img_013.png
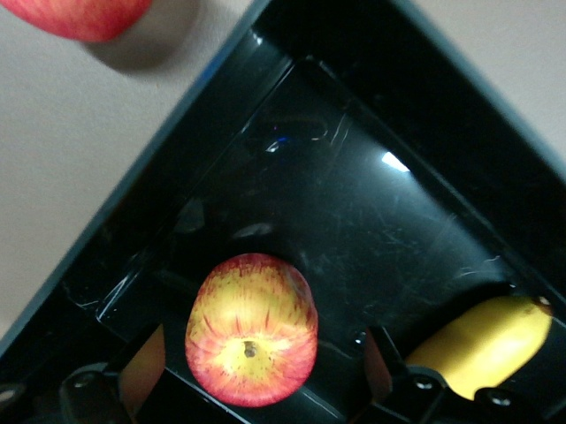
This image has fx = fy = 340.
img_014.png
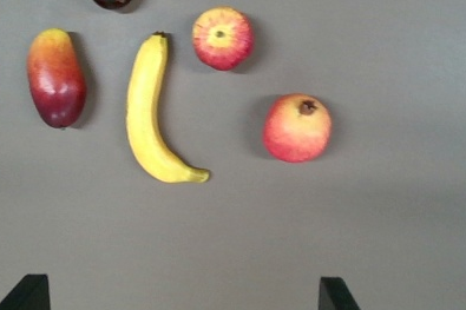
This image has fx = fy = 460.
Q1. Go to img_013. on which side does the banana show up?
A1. Right.

